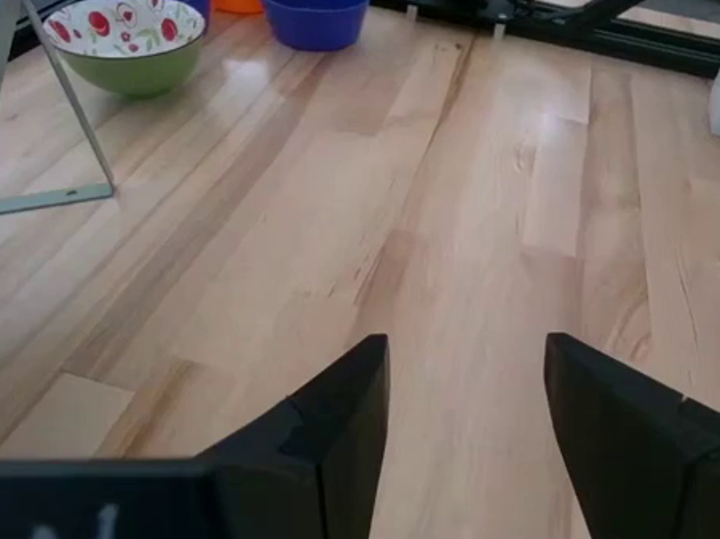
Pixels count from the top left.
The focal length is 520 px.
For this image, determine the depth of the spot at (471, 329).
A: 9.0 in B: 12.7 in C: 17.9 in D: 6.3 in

B

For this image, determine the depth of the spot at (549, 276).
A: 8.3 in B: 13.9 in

B

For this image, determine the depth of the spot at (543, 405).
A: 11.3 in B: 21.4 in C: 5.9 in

A

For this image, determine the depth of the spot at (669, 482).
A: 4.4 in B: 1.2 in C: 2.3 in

C

